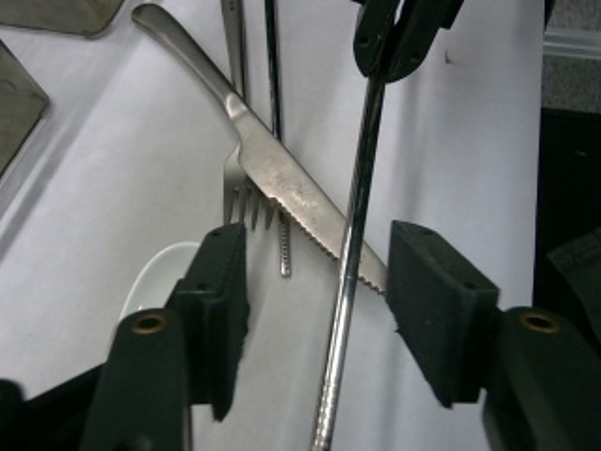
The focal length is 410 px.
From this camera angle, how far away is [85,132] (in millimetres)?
207

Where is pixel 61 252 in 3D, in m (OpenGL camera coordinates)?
(-0.108, -0.012, -0.179)

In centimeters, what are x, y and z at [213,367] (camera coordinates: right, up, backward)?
(-1.6, -2.6, -7.5)

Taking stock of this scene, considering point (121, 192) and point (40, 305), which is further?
point (121, 192)

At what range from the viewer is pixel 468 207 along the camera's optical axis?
0.178 m

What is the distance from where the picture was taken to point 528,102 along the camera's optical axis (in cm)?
20.1

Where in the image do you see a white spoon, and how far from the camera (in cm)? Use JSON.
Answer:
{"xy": [154, 273], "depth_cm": 16.1}

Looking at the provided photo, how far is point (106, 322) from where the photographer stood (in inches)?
6.49

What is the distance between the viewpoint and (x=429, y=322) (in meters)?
0.083

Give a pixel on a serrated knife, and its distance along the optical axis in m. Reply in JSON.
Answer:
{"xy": [282, 173], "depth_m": 0.173}

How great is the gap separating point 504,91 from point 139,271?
193 millimetres

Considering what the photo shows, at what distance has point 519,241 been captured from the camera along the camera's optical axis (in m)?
0.171

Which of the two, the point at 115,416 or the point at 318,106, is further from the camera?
the point at 318,106

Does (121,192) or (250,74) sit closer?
(121,192)

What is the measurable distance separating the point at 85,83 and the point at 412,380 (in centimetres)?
22.3

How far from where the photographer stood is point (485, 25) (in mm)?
224

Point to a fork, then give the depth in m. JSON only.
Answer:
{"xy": [250, 200], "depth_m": 0.182}

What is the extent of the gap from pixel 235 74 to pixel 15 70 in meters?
0.105

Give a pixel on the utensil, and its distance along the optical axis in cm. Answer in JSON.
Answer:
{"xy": [355, 233], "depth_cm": 14.1}

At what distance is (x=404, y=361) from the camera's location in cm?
15.3

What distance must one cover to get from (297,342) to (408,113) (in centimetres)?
12.2
